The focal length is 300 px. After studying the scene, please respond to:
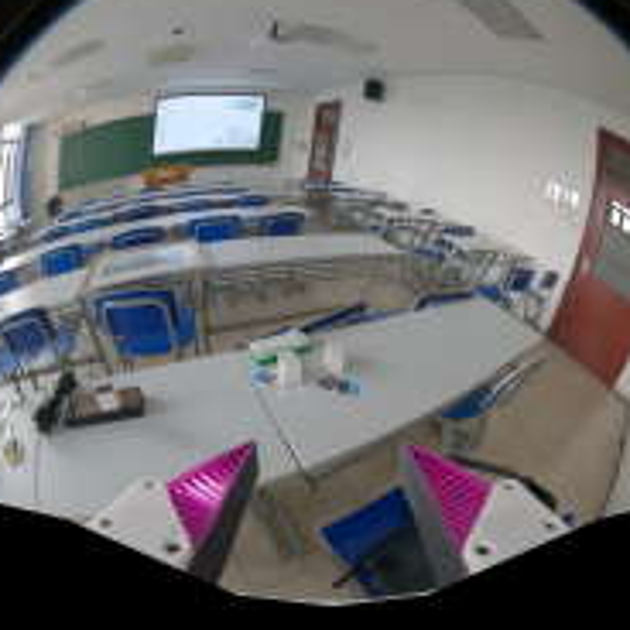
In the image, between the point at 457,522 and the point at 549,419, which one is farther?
the point at 549,419

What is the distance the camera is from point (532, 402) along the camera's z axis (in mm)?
1901

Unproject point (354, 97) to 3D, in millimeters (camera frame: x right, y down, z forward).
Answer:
(710, -4437, 4833)

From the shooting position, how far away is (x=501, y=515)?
6.6 centimetres

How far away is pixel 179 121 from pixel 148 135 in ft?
2.445

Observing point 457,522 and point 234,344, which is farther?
point 234,344

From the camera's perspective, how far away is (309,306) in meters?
2.683

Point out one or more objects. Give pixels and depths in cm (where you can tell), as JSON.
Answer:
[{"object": "white table", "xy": [190, 443], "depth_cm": 52.1}, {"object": "projector screen", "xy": [207, 121], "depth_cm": 537.7}, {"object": "blue chair", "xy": [364, 525], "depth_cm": 74.6}, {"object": "brown door", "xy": [621, 261]}, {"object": "thin cable", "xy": [53, 409]}]

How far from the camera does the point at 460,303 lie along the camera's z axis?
4.192 ft

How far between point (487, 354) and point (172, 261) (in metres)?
1.358

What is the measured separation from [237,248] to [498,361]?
4.339 feet

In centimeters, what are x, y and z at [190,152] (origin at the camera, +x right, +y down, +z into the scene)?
(-285.7, -370.4, 560.4)

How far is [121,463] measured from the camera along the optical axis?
43.7 cm

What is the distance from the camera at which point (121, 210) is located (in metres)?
2.483

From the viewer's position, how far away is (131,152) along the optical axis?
15.829 ft

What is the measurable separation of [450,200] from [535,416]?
3.174m

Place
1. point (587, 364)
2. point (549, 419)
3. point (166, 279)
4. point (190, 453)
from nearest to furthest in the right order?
1. point (190, 453)
2. point (166, 279)
3. point (549, 419)
4. point (587, 364)

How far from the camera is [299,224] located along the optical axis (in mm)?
2368
